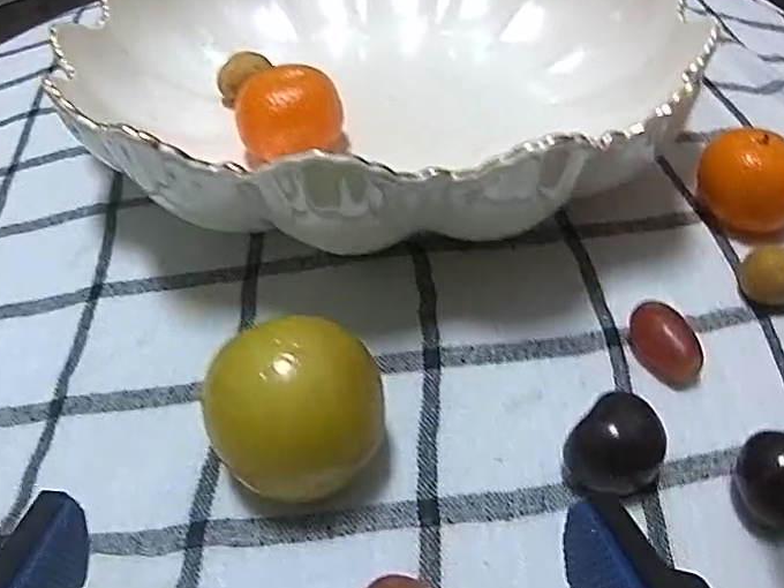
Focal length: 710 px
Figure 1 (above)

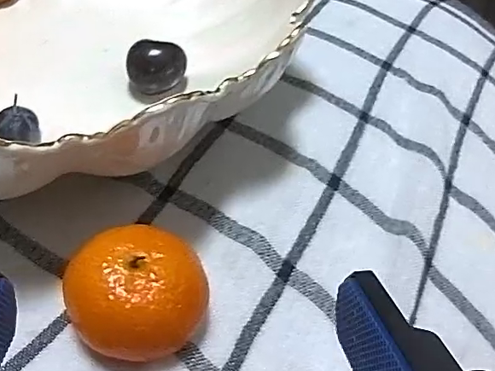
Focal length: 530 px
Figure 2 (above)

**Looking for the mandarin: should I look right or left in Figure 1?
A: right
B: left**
A

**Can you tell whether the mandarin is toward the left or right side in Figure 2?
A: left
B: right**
A

